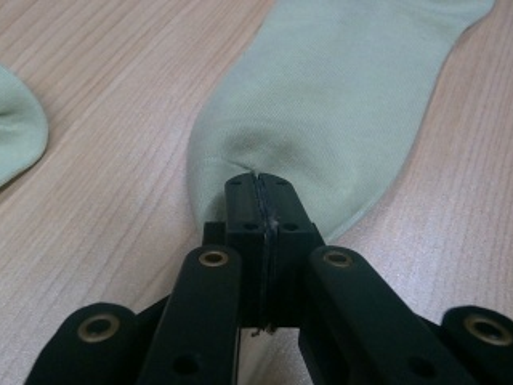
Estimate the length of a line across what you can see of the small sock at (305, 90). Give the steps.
Actual span: about 7.2 cm
Opposite edges: (244, 56), (408, 148)
Span in the image = sqrt((408 - 244)^2 + (148 - 56)^2) = 188 px
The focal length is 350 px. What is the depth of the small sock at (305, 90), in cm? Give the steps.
Depth = focal length * actual span / span in the image = 350 * 7.2 / 188 = 13.4 cm
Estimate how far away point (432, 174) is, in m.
0.12
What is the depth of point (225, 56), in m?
0.15
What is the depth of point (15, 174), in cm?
12.0
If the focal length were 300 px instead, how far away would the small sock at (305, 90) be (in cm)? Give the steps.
Depth = focal length * actual span / span in the image = 300 * 7.2 / 188 = 11.5 cm
